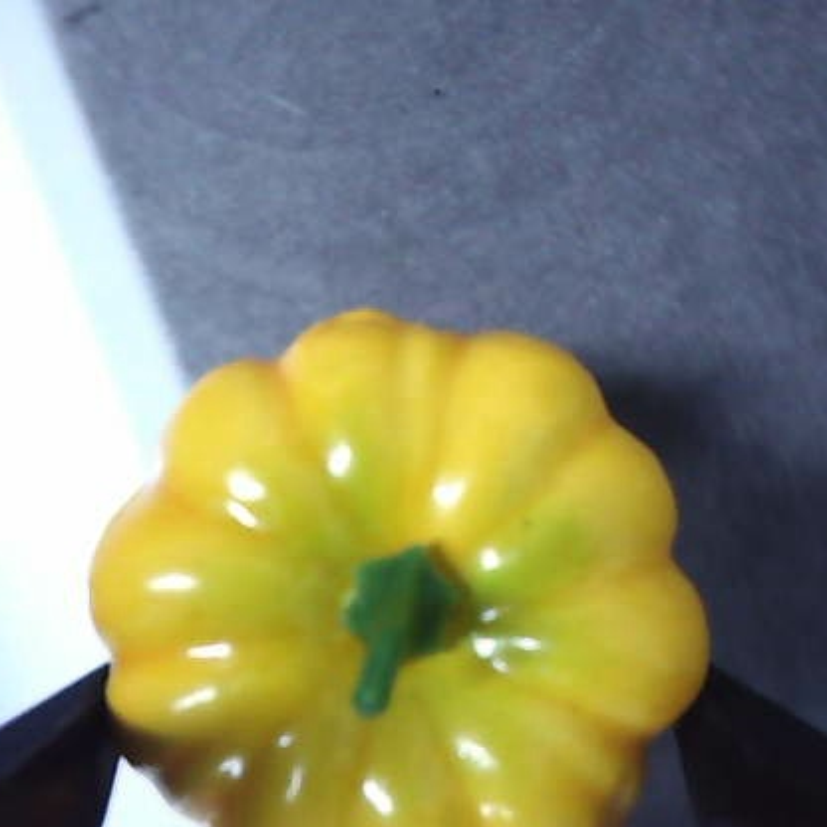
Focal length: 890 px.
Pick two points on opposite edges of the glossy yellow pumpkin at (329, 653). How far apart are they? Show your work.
Actual size ≈ 6.7 cm
Endpoints: (131, 743), (673, 499)
Apparent size = √((673 − 131)² + (743 − 499)²) = 594 px
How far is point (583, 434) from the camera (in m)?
0.104
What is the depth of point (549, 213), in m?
0.179
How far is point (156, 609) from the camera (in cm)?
9.6
